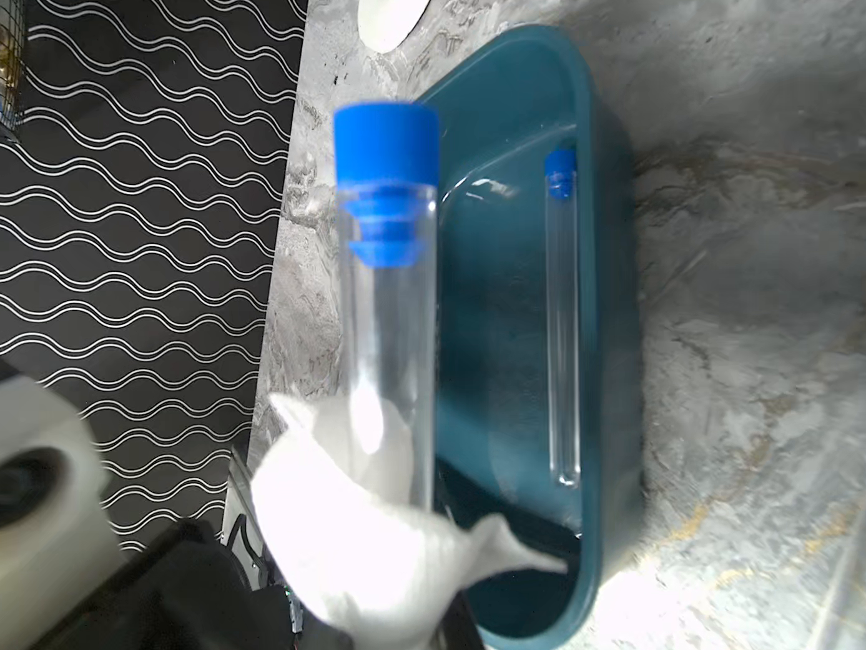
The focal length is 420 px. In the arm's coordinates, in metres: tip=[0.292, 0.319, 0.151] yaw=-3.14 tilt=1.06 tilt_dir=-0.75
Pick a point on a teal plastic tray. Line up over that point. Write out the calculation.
Teal plastic tray: pixel (516, 105)
Going straight down, the gripper lands at: (589, 526)
Offset right in the image: about -0.040 m
Offset up in the image: about 0.184 m
Image right, in the arm's axes = (cos(yaw), sin(yaw)) = (cos(-3.14), sin(-3.14)) = (-1.000, -0.002)
Image up, in the arm's axes = (-sin(yaw), cos(yaw)) = (0.002, -1.000)
Move = offset right * image right + offset up * image up = -0.040 * (-1.000, -0.002) + 0.184 * (0.002, -1.000) = (0.040, -0.184) m
Target = tip + move = (0.292, 0.319) + (0.040, -0.184) = (0.332, 0.135) m
Length of the move = sqrt(0.040^2 + (-0.184)^2) = 0.188 m
Lined up before moving (within 0.02 m)? 0.188 >= 0.02, so no
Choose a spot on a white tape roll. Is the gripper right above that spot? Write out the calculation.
White tape roll: pixel (388, 14)
Going straight down, the gripper lands at: (589, 526)
Offset right in the image: about -0.185 m
Offset up in the image: about 0.364 m
Image right, in the arm's axes = (cos(yaw), sin(yaw)) = (cos(-3.14), sin(-3.14)) = (-1.000, -0.002)
Image up, in the arm's axes = (-sin(yaw), cos(yaw)) = (0.002, -1.000)
Move = offset right * image right + offset up * image up = -0.185 * (-1.000, -0.002) + 0.364 * (0.002, -1.000) = (0.186, -0.364) m
Target = tip + move = (0.292, 0.319) + (0.186, -0.364) = (0.478, -0.045) m
Length of the move = sqrt(0.186^2 + (-0.364)^2) = 0.409 m
Lined up (within 0.02 m)? 0.409 >= 0.02, so no
